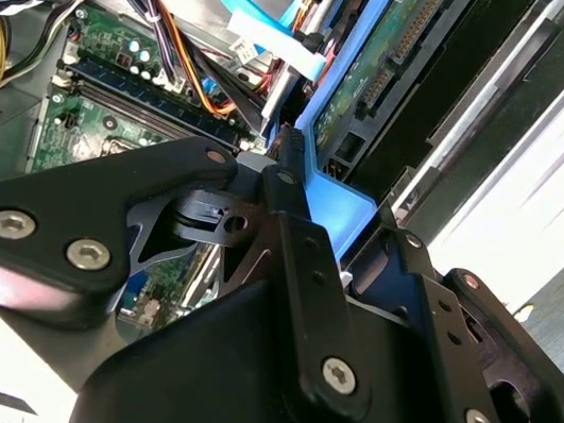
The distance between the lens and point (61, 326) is 6.5 cm.
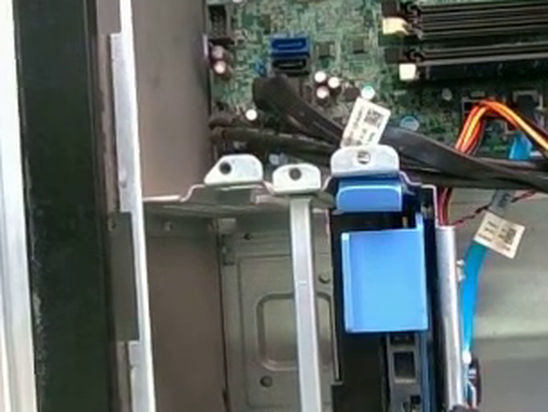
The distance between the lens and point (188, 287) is 29.4 cm.
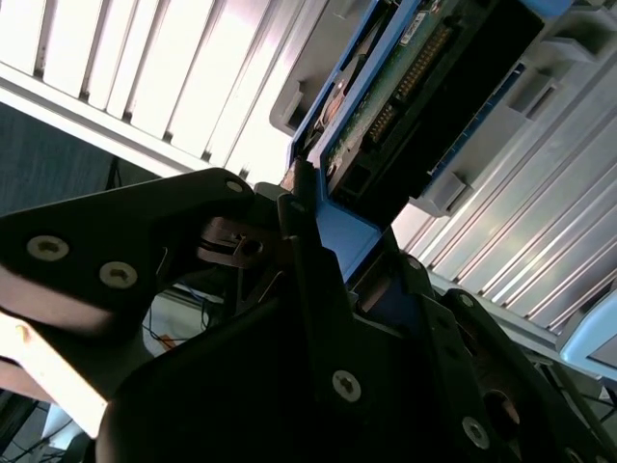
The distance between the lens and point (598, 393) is 173.6 cm.
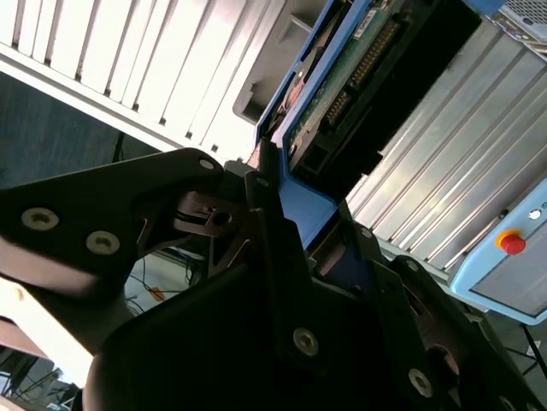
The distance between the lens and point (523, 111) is 44.5 cm.
